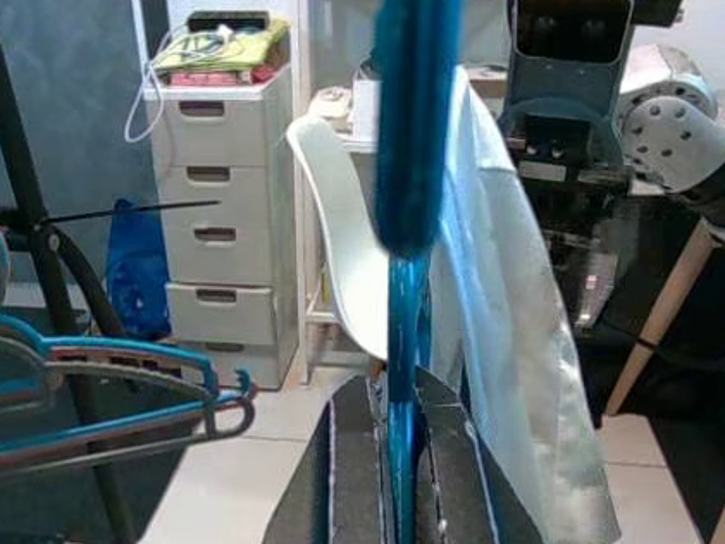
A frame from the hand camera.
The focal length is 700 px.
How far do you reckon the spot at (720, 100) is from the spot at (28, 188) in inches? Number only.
20.2

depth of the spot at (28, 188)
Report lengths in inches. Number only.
22.9

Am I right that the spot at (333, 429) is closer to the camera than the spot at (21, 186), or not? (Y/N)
Y

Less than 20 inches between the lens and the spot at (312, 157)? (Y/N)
N

